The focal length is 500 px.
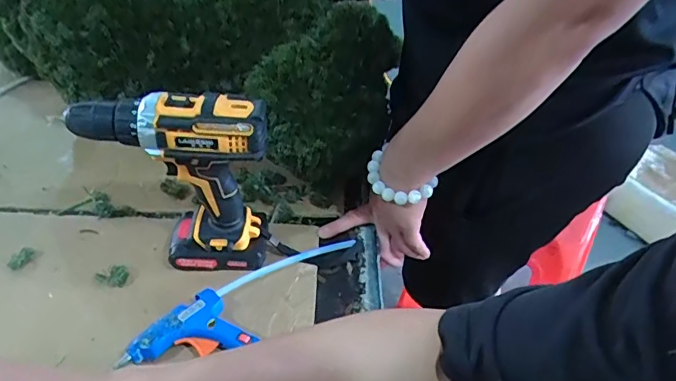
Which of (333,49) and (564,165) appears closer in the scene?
(564,165)

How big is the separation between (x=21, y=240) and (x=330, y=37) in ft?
1.483

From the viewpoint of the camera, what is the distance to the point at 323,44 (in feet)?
2.078

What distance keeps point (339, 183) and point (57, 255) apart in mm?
353

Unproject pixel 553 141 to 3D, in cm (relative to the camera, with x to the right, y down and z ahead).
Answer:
(22.8, -5.2, 53.2)

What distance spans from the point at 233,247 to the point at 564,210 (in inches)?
15.54

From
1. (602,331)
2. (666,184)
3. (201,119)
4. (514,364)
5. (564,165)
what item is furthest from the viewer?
(666,184)

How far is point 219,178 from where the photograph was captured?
53.2 centimetres

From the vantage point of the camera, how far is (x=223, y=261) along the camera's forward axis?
0.582m

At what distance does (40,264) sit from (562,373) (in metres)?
0.565

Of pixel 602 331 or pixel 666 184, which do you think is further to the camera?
pixel 666 184

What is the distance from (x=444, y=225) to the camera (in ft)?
2.203

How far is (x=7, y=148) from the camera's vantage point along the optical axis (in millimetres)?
766

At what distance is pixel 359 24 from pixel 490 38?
25.6cm

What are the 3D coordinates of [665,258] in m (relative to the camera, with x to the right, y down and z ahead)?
(0.177, 0.037, 0.273)

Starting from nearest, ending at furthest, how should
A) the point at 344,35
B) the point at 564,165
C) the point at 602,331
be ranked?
the point at 602,331 → the point at 564,165 → the point at 344,35

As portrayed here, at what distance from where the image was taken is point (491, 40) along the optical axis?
1.313 feet

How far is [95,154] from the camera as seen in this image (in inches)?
28.62

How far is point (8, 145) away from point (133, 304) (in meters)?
0.403

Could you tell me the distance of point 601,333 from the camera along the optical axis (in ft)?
0.892

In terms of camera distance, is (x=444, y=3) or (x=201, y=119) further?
(x=444, y=3)

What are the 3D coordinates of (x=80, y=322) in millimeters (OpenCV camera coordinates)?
(-271, 139, 531)

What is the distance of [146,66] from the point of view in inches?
27.51
